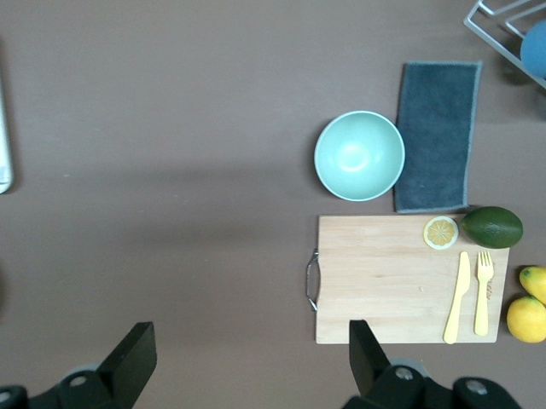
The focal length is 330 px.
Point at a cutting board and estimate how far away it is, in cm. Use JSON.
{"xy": [384, 279], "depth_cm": 57.0}
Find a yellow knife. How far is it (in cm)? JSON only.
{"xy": [463, 276], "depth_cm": 56.8}
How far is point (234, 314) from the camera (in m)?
0.593
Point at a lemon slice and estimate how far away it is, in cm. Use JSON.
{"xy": [440, 233], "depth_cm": 55.2}
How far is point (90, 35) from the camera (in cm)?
50.3
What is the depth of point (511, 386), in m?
0.620
